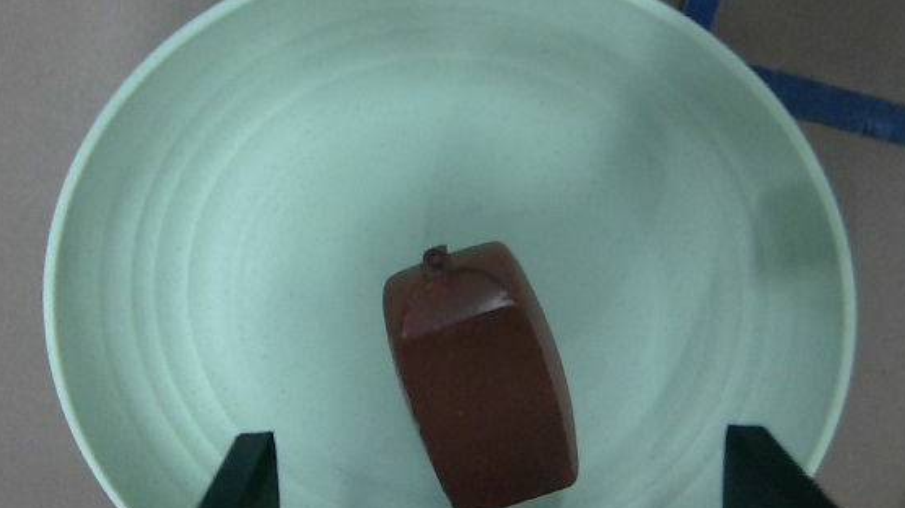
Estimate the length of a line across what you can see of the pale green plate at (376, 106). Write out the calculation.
Actual span ≈ 18.8 cm
Edge pixels: (48, 258), (848, 258)
Span in the image = 848 - 48 = 800 px
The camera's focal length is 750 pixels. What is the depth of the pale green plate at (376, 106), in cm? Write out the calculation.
Distance from the camera = focal length · actual span / span in the image = 750 · 18.8 / 800 = 17.6 cm
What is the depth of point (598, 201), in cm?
19.3
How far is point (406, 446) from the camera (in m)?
0.219
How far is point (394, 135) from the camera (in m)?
0.190
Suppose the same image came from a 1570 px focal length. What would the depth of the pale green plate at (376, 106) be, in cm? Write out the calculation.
Distance from the camera = focal length · actual span / span in the image = 1570 · 18.8 / 800 = 36.9 cm
